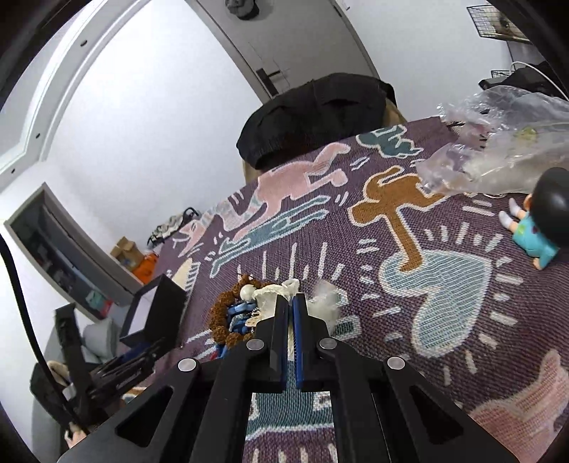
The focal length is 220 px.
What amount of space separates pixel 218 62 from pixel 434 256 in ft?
5.66

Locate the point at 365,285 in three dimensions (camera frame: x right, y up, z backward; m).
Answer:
(0.075, -0.039, -0.202)

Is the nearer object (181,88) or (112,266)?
(181,88)

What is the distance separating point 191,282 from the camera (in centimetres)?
38.0

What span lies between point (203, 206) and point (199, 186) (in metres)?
0.20

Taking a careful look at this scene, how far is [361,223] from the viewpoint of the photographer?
26.2 cm

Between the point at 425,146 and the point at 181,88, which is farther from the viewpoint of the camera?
the point at 181,88

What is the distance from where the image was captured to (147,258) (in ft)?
7.05

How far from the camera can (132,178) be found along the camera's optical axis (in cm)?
162.3

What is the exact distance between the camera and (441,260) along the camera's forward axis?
17.0 cm

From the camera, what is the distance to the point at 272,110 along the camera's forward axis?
57.1 centimetres

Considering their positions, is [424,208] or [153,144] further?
[153,144]

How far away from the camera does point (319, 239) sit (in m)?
0.28

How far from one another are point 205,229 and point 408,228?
444 mm

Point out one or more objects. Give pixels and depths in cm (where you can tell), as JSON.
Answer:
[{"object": "small doll", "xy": [537, 228]}, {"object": "crumpled clear plastic bag", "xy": [498, 150]}, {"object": "brown scrunchie", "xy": [222, 321], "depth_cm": 21.0}]

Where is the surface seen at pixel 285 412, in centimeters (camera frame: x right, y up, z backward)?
(-0.3, -14.4, -14.8)

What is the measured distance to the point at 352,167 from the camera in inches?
14.37

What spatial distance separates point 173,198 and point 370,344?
6.760 feet
